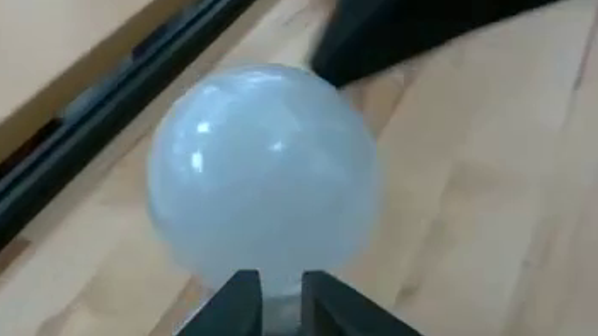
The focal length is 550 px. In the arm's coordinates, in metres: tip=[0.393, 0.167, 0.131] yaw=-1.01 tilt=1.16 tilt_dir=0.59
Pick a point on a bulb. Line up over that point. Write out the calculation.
Bulb: pixel (263, 161)
Going straight down, the gripper lands: below the image
Error right in the image ≈ -0.003 m
Error up in the image ≈ 0.025 m
Image right, in the arm's axes = (cos(yaw), sin(yaw)) = (cos(-1.01), sin(-1.01)) = (0.532, -0.847)
Image up, in the arm's axes = (-sin(yaw), cos(yaw)) = (0.847, 0.532)
Move = error right × image right + error up × image up = -0.003 × (0.532, -0.847) + 0.025 × (0.847, 0.532) = (0.020, 0.016) m
Target = tip + move = (0.393, 0.167) + (0.020, 0.016) = (0.413, 0.183) m
Length of the move = √(0.020² + 0.016²) = 0.026 m
Lined up before moving (within 0.02 m)? 0.026 ≥ 0.02, so no
